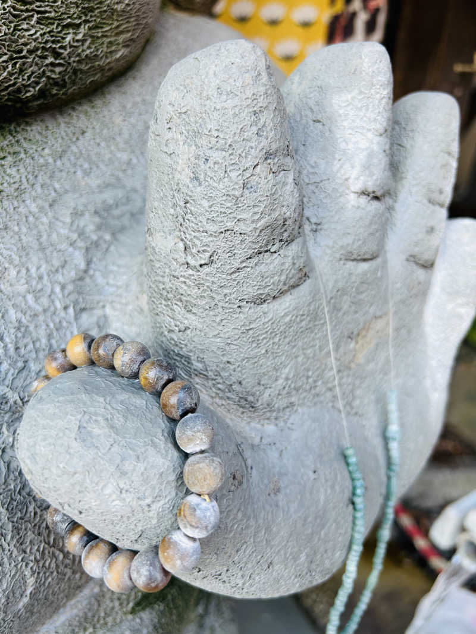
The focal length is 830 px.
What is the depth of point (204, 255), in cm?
21.2
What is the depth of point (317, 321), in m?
0.24
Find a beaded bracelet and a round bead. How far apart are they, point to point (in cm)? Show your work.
Beaded bracelet: at (195, 467), depth: about 19.0 cm
Round bead: at (149, 570), depth: about 19.5 cm
Difference across the image: about 2.8 cm
Depth difference = 19.5 - 19.0 = 0.5 cm
Straight-line distance = sqrt(difference across the image^2 + depth difference^2) = sqrt(2.8^2 + 0.5^2) = 2.8 cm
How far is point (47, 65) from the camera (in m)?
0.24
